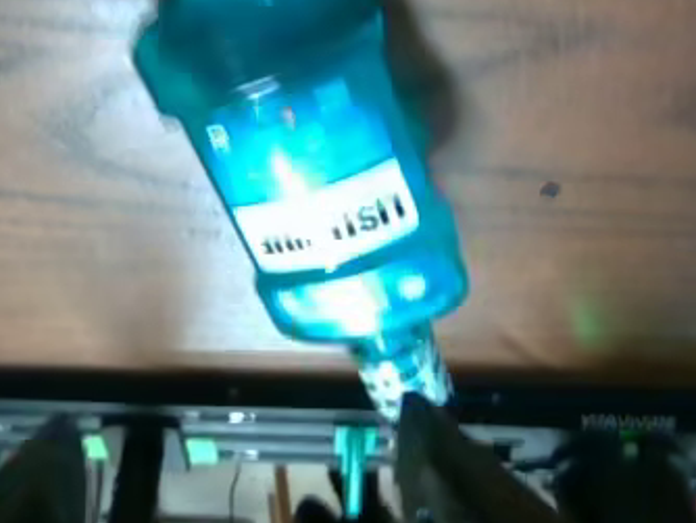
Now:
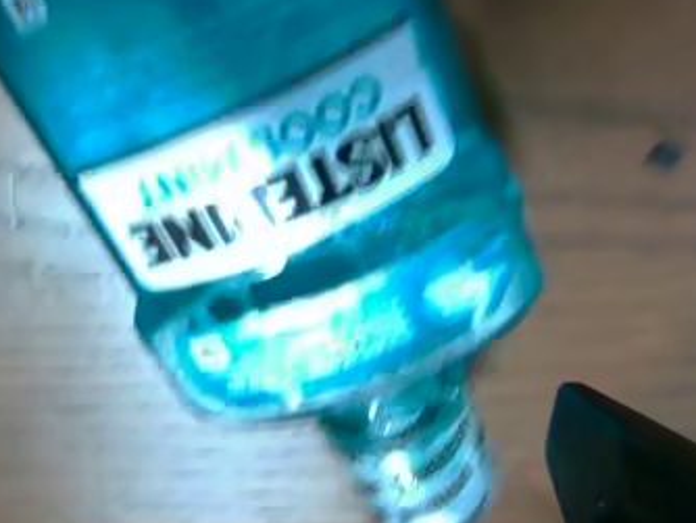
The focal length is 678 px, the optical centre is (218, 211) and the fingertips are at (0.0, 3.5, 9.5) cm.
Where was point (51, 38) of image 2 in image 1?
[227, 150]
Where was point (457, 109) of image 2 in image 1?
[420, 194]
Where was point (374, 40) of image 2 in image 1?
[377, 164]
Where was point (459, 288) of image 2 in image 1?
[416, 286]
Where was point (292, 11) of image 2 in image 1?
[336, 150]
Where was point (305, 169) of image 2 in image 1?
[340, 218]
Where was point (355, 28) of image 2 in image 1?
[368, 159]
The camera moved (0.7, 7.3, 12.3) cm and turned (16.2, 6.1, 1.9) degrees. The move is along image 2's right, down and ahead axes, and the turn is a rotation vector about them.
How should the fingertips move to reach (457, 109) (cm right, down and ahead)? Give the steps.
In image 1: (420, 194)
Lens distortion: small
Corrected for the turn = (420, 194) rotated by (-16.2, -6.1, -1.9) degrees = (351, 382)
Disparity in y = 382 - 109 = 273 px
Pixels from centre = 382 - 211 = 171 px
Depth = (focal length * move down - pixels from centre * move ahead) / disparity = (678 * 7.3 - 171 * 12.3) / 273 = (4949.4 - 2103.3) / 273 = 2846.1 / 273 = 10.4 cm
Right of the camera = (x - centre x) * depth / focal length = (457 - 218) * 10.4 / 678 = 3.7 cm
Down from the camera = (y - centre y) * depth / focal length = (109 - 211) * 10.4 / 678 = -1.6 cm
From the fingertips = (right, down, depth) - fingertips = (3.7, -1.6, 10.4) - (0.0, 3.5, 9.5) = (3.7, -5.1, 0.9) cm
Between the fingers? no
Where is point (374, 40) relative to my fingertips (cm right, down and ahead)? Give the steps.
In image 1: (377, 164)
Lens distortion: small
Corrected for the turn = (377, 164) rotated by (-16.2, -6.1, -1.9) degrees = (306, 353)
Disparity in y = 353 - 40 = 313 px
Pixels from centre = 353 - 211 = 142 px
Depth = (focal length * move down - pixels from centre * move ahead) / disparity = (678 * 7.3 - 142 * 12.3) / 313 = (4949.4 - 1746.6) / 313 = 3202.8 / 313 = 10.2 cm
Right of the camera = (x - centre x) * depth / focal length = (374 - 218) * 10.2 / 678 = 2.3 cm
Down from the camera = (y - centre y) * depth / focal length = (40 - 211) * 10.2 / 678 = -2.6 cm
From the fingertips = (right, down, depth) - fingertips = (2.3, -2.6, 10.2) - (0.0, 3.5, 9.5) = (2.3, -6.1, 0.7) cm
Between the fingers? no
